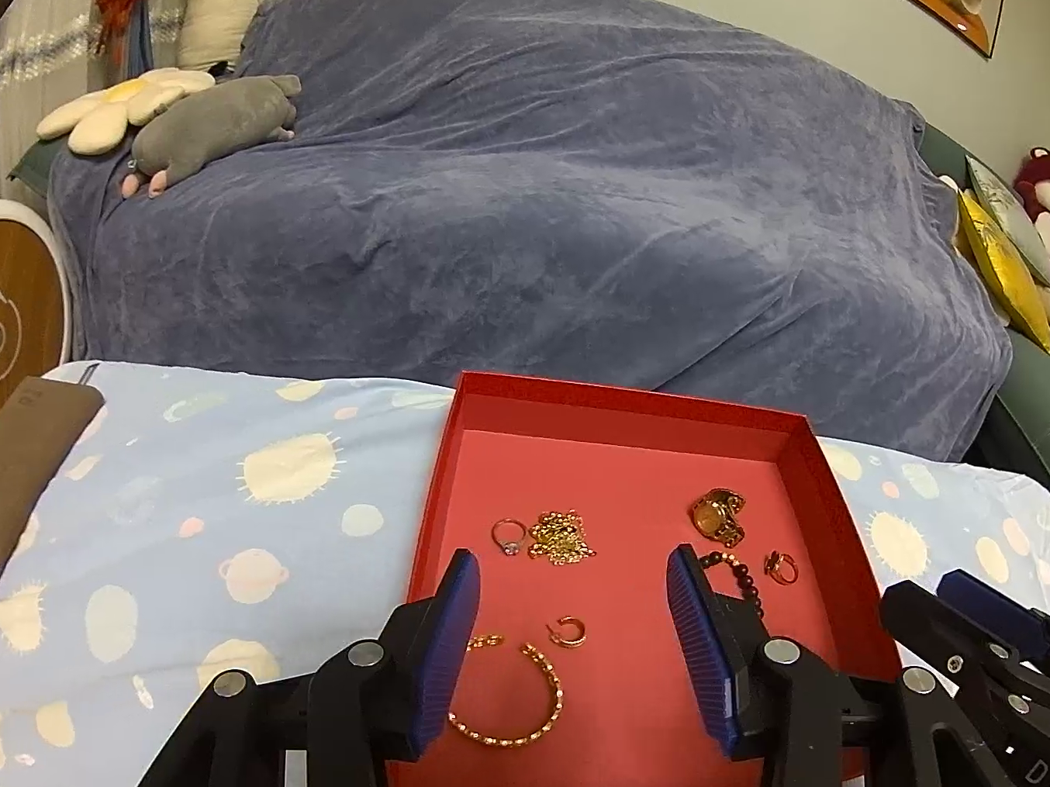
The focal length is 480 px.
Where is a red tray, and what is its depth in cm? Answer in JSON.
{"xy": [527, 447], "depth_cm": 31.7}
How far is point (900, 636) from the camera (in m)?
0.120
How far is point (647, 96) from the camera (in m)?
0.873
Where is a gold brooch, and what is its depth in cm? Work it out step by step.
Position in the image: (557, 535)
Edges: (546, 513), (566, 564)
Size in pixels = sqrt((566 - 546)^2 + (564 - 513)^2) = 55 px
Physical size ≈ 3.2 cm
Depth = focal length * physical size / size in pixels = 480 * 3.2 / 55 = 27.9 cm
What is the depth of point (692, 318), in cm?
73.6
